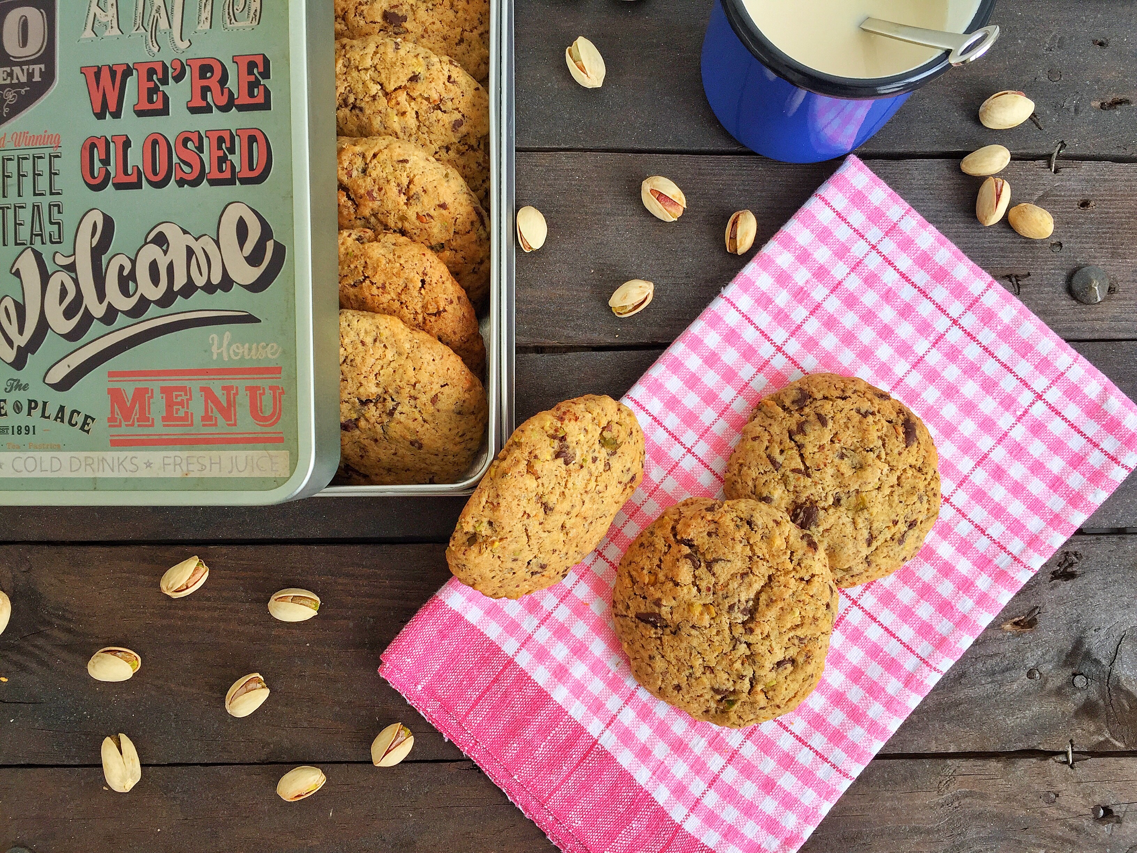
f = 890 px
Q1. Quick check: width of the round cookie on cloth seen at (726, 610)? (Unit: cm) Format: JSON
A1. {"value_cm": 7.9}

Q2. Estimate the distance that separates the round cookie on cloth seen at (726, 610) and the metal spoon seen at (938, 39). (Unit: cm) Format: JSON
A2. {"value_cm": 19.9}

